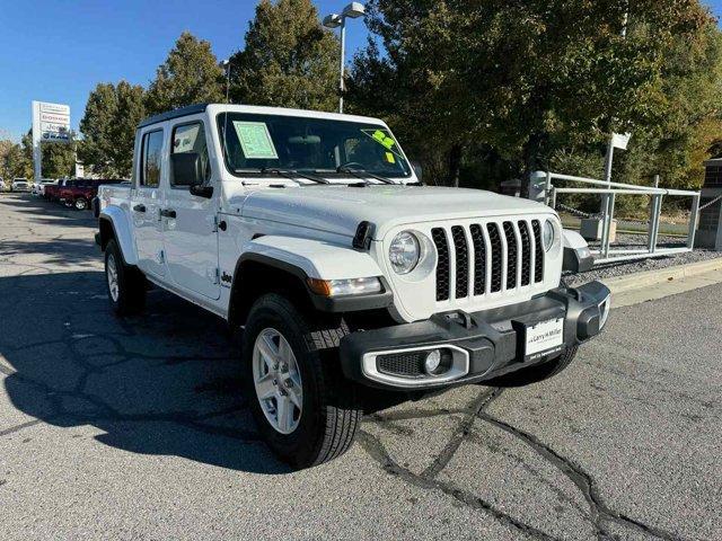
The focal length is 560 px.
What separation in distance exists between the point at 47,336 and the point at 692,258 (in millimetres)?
9805

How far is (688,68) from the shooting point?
2473cm

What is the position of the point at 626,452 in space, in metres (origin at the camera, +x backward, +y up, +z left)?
(-3.09, -1.00, -1.46)

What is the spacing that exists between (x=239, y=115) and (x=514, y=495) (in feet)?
9.76

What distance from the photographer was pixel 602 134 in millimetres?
8930

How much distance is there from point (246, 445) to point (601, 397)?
7.92ft

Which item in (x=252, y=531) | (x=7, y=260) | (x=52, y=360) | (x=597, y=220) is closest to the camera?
(x=252, y=531)

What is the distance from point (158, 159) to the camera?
4816 mm

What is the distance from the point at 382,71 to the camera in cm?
1702

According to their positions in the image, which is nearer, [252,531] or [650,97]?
[252,531]

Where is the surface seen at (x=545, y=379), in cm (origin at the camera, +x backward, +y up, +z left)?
(-393, -76, -129)

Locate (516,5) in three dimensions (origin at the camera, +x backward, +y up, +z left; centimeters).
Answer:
(-762, 361, -211)

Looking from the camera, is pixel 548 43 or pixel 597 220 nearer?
pixel 548 43

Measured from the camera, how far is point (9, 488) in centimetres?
271

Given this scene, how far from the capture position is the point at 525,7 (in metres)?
7.34

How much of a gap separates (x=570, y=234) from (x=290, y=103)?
56.7 feet

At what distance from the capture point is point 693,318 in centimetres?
614

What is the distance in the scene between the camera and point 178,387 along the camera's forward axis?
400 centimetres

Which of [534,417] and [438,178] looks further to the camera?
[438,178]

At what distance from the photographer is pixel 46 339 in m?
5.08

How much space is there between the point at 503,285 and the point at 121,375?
2903mm

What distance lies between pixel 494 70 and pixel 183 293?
218 inches

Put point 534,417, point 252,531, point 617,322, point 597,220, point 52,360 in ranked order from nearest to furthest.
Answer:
point 252,531 < point 534,417 < point 52,360 < point 617,322 < point 597,220
